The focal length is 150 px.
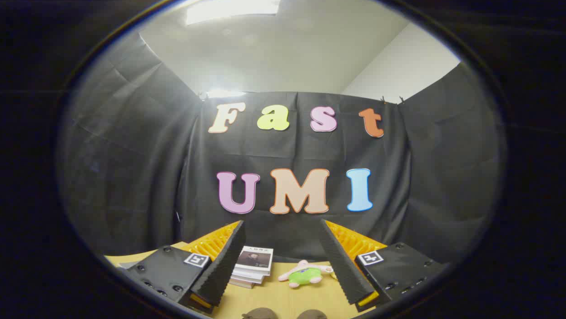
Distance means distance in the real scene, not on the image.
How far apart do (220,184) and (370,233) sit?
1076mm

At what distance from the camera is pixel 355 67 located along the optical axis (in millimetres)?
2044

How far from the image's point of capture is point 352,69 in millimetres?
2137

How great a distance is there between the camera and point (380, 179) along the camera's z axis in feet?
2.736

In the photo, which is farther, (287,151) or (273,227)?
(287,151)

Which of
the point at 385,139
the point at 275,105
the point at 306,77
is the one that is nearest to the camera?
the point at 385,139

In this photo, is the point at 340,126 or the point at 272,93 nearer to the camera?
the point at 340,126

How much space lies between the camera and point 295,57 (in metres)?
1.953

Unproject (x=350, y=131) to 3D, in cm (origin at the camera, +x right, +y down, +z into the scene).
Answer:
(47.9, -23.5, 97.8)

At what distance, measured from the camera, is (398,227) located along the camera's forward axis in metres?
0.683

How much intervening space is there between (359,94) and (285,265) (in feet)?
9.095

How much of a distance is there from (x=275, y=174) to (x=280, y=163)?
9.0 cm

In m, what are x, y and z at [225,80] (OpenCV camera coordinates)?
(-1.106, -1.758, 2.364)

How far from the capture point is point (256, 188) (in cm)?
93.1

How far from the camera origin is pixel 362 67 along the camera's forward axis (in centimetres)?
201.2

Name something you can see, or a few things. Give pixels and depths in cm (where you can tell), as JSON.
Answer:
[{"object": "small plush toy", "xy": [305, 274], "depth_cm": 40.6}, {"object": "wooden table", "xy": [282, 297]}]

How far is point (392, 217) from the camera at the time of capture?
726mm

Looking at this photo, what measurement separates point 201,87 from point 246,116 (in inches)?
89.63
